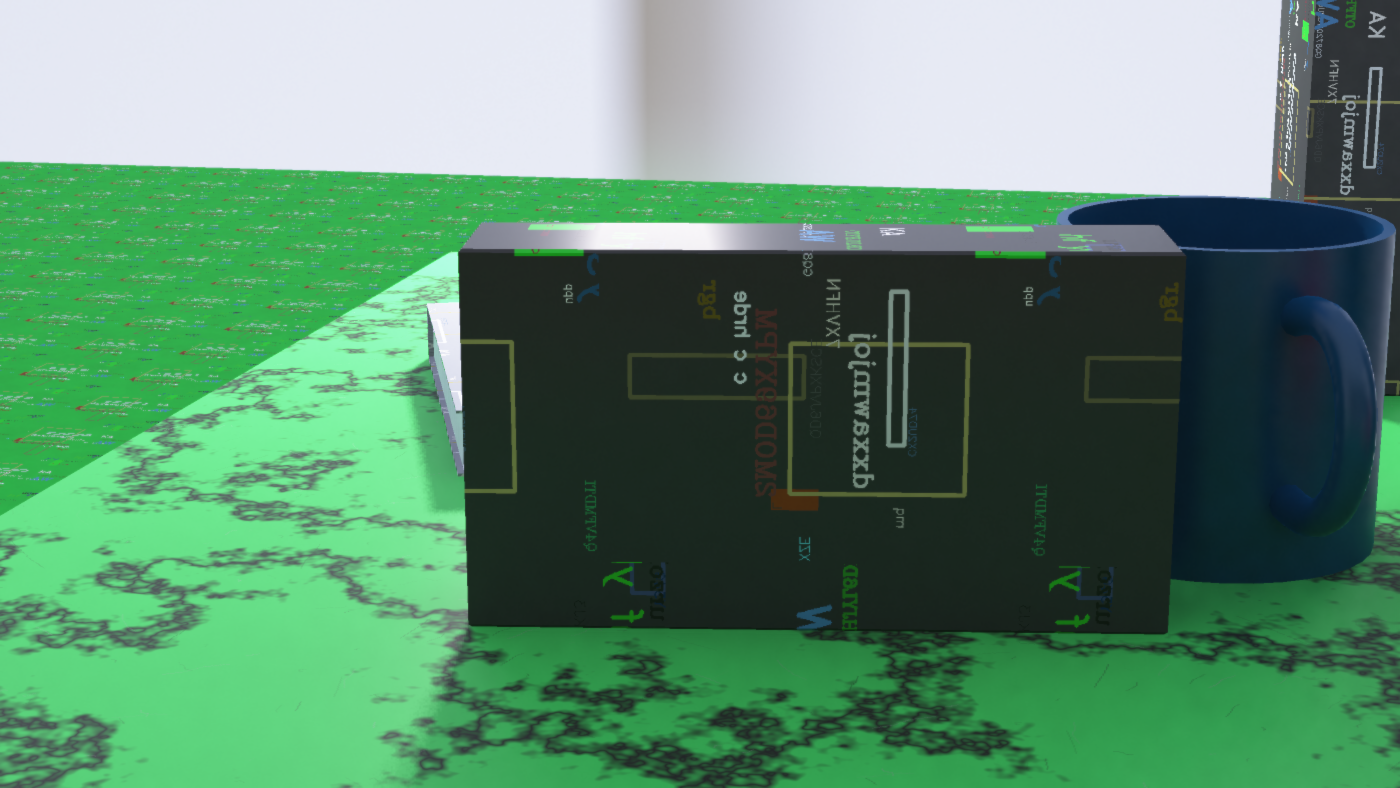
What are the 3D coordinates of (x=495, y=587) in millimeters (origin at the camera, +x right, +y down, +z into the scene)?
(-51, 48, 568)

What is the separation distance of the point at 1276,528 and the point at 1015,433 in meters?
0.091

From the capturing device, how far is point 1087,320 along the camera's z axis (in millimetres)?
546

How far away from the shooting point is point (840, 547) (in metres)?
0.562

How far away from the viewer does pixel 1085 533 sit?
21.98 inches

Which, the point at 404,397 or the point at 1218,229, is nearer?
the point at 1218,229

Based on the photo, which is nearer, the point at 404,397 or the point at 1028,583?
the point at 1028,583

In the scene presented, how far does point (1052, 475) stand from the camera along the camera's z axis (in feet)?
1.821

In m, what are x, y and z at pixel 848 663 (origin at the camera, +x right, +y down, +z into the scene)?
(0.035, 0.064, 0.546)

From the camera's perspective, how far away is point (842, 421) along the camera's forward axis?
0.554 metres

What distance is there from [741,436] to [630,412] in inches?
1.08

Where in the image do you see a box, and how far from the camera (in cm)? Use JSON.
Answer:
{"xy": [820, 426], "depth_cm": 55.5}

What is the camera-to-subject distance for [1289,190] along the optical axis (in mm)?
820

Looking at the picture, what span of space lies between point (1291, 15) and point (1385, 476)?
0.675 ft

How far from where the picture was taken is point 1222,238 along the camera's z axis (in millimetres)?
666

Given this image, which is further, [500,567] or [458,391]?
[458,391]

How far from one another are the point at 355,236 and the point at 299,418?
3.969 meters

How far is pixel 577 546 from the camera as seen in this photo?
565mm
